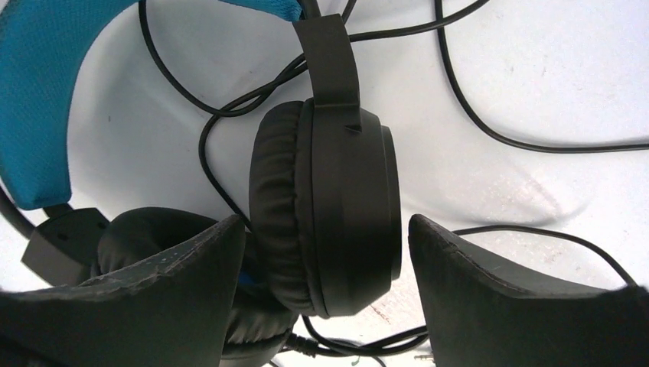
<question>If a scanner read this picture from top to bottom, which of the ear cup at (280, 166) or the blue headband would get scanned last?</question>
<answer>the ear cup</answer>
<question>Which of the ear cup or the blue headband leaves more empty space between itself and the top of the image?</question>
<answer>the ear cup</answer>
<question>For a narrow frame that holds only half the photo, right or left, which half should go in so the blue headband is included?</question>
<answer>left</answer>
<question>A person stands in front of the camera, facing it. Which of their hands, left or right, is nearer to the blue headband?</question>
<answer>right</answer>
